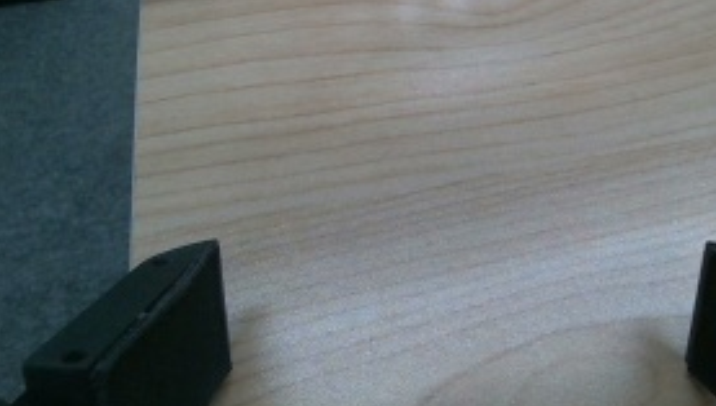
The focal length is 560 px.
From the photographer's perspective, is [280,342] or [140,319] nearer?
[140,319]

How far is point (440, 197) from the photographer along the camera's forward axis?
11.9 cm

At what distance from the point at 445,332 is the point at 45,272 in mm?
877

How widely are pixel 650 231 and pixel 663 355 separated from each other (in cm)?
2.6

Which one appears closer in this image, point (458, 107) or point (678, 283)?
point (678, 283)

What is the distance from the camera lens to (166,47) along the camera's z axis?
5.86 inches

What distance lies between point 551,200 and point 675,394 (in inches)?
1.75

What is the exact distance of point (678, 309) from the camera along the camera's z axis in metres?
0.101

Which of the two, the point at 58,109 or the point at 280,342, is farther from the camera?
the point at 58,109

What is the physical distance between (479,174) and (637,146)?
0.037m

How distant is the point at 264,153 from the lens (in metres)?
0.129

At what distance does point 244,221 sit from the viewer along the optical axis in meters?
0.120

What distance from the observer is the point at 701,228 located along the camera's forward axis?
0.359ft

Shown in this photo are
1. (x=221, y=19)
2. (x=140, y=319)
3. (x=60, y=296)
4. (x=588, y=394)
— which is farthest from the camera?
(x=60, y=296)

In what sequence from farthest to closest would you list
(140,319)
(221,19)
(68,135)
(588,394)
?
(68,135) → (221,19) → (588,394) → (140,319)

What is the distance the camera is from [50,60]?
1.067 m

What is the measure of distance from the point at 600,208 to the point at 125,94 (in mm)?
1013

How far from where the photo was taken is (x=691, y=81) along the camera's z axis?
13.0 centimetres

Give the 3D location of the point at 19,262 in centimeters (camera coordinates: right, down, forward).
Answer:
(-49.1, 8.8, 85.7)

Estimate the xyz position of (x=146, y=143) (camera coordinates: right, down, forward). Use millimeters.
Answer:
(-48, -13, 133)

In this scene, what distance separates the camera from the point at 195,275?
0.266 feet

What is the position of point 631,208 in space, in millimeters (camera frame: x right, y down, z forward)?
(58, 1, 114)

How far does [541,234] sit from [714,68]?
0.066 meters
